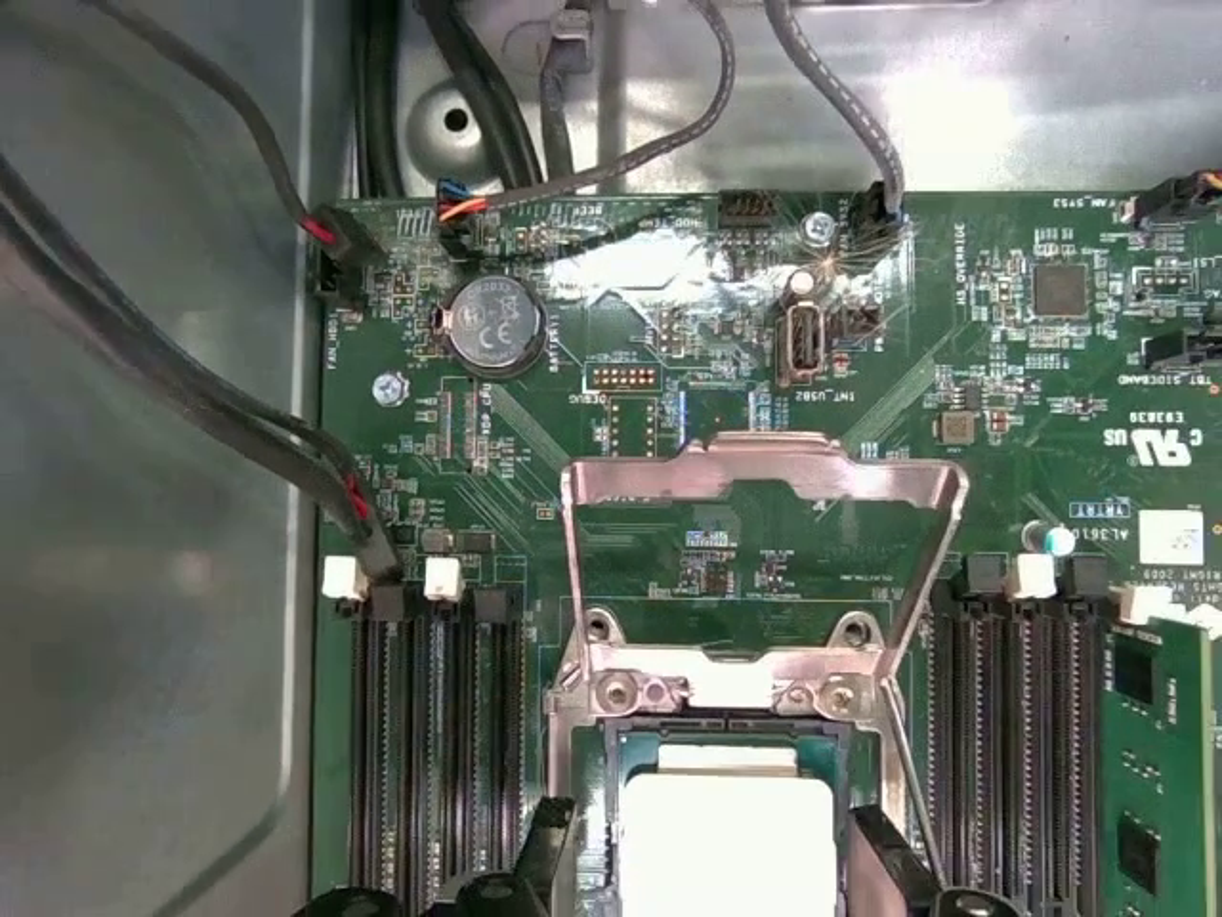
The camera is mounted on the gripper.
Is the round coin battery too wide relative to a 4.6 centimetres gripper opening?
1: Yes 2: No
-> 2
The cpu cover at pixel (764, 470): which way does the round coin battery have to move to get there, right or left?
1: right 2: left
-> 1
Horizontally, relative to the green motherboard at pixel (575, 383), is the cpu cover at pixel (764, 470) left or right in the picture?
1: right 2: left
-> 1
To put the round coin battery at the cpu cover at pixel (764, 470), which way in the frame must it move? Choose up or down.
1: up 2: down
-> 2
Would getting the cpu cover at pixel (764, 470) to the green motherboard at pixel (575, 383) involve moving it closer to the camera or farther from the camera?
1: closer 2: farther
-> 2
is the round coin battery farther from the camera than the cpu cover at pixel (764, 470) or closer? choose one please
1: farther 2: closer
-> 1
